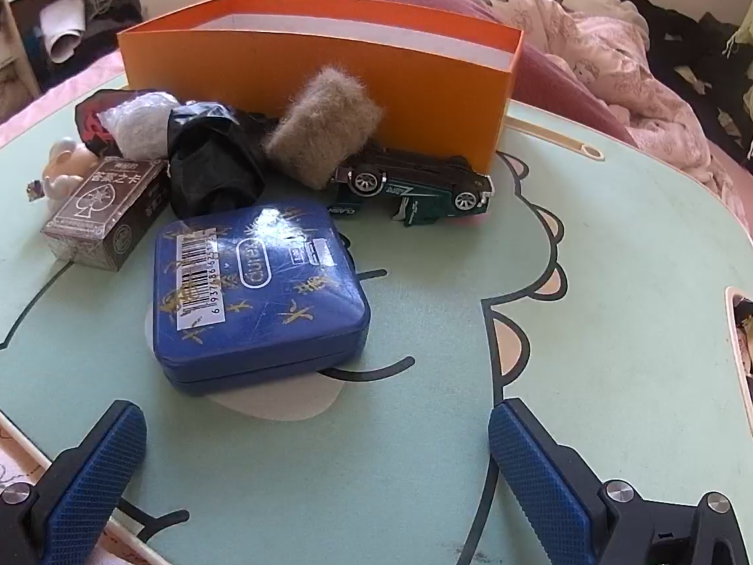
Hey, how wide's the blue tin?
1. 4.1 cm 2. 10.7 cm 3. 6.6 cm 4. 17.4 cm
3. 6.6 cm
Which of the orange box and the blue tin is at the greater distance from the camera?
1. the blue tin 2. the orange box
2. the orange box
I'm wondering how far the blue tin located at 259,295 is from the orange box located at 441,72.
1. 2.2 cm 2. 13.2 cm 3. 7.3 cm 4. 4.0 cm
2. 13.2 cm
